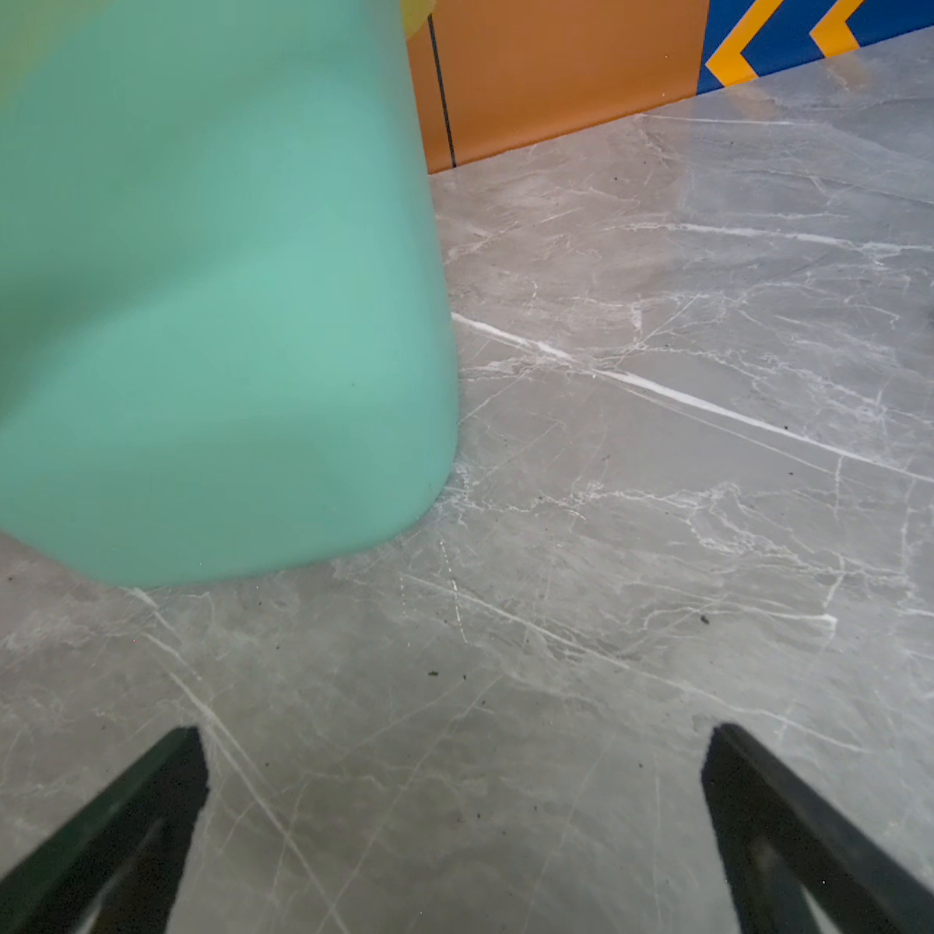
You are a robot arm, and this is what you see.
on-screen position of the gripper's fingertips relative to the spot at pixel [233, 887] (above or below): above
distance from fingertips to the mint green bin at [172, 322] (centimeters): 10.2
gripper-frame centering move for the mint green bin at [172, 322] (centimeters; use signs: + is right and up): [-6.1, 6.1]
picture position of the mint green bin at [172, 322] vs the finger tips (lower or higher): higher
